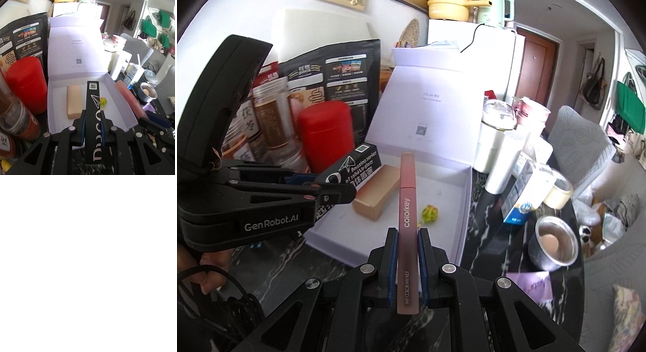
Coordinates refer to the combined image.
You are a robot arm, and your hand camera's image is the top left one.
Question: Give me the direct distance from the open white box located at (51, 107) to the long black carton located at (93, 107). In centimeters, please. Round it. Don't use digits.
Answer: Seventeen centimetres

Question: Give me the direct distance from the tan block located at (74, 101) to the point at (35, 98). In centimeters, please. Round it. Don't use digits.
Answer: Eleven centimetres

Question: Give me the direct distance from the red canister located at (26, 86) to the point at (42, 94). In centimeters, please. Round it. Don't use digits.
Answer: Six centimetres

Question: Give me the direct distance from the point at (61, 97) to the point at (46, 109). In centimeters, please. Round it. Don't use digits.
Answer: Seven centimetres

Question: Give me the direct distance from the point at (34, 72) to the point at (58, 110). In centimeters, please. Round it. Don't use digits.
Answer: Fourteen centimetres

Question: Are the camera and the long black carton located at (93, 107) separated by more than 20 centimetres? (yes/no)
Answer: No

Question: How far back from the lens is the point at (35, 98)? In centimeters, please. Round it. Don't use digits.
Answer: Eighteen centimetres

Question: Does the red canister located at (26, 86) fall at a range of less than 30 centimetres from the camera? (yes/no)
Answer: Yes

